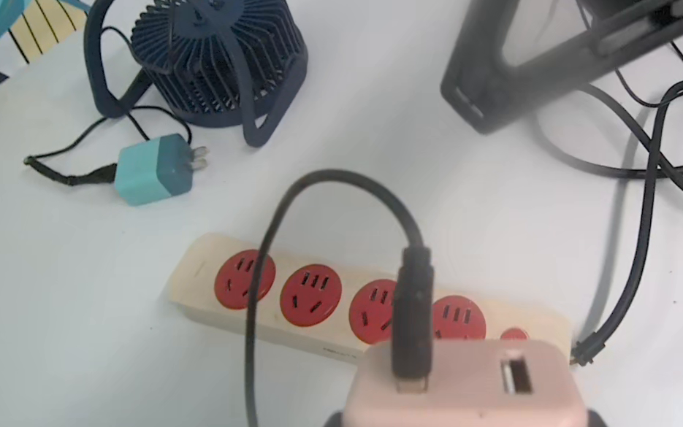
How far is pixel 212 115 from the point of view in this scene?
1.461 ft

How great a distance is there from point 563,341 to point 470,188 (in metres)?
0.133

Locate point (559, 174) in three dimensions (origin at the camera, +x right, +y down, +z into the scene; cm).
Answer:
(16.5, -2.7, 34.7)

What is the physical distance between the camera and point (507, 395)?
7.7 centimetres

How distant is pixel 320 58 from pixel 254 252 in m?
0.211

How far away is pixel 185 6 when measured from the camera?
446 mm

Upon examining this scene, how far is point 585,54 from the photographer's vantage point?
90mm

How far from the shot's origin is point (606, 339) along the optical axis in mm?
263

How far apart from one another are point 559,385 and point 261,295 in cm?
26.3

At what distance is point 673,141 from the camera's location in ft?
1.093

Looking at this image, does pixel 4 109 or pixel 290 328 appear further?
pixel 4 109

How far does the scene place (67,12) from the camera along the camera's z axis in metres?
0.598

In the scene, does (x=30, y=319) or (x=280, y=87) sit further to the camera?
(x=280, y=87)

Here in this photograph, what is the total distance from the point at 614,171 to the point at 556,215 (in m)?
0.057

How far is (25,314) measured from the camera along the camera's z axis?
401 mm

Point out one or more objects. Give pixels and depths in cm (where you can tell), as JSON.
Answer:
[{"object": "power strip", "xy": [367, 315], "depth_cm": 30.1}, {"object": "thin black cable", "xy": [414, 315]}]

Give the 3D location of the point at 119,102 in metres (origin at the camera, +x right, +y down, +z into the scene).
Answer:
(-0.182, -0.092, 0.468)

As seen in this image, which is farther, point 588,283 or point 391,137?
point 391,137
